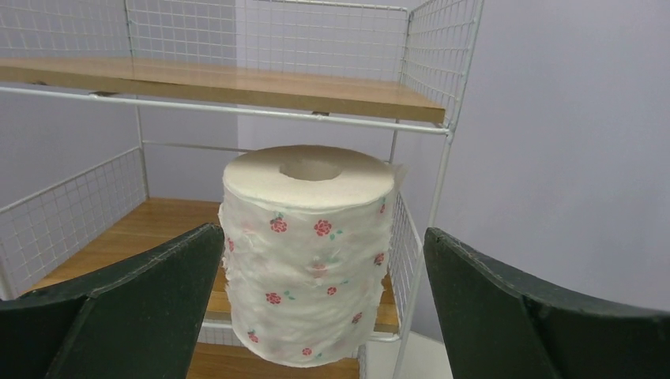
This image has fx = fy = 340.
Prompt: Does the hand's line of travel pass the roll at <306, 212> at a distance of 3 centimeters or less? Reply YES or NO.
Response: YES

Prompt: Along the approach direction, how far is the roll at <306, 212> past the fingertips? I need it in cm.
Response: Approx. 1.8 centimeters.

